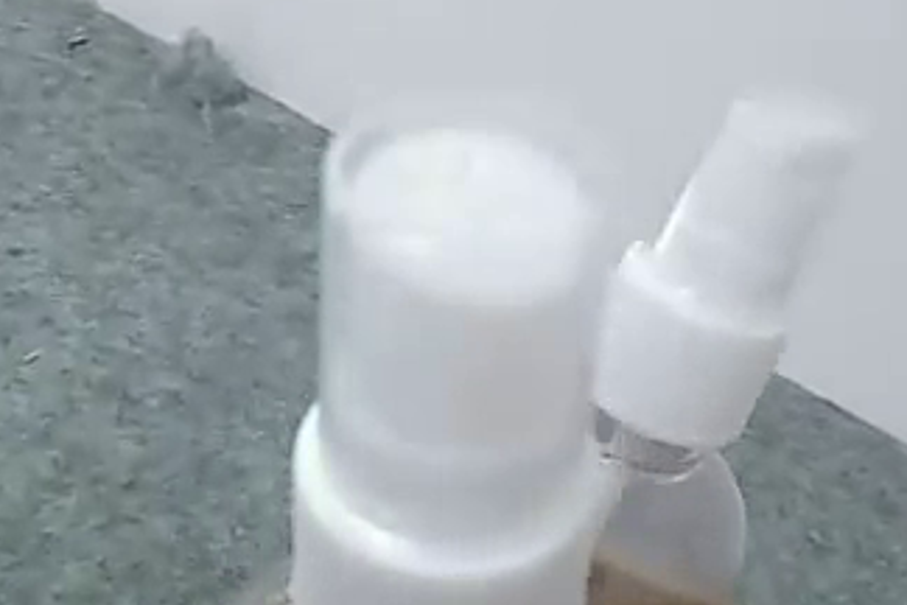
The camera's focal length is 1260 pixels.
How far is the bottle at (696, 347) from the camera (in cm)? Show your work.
Real size ≈ 6.4 cm
Opposite edges: (633, 579), (764, 98)
Size in pixels = √((764 − 633)² + (579 − 98)²) = 499 px
Depth = focal length × real size / size in pixels = 1260 × 6.4 / 499 = 16.2 cm
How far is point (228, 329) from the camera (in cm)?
33.8
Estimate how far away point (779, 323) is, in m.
0.151
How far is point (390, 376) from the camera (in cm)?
7.5
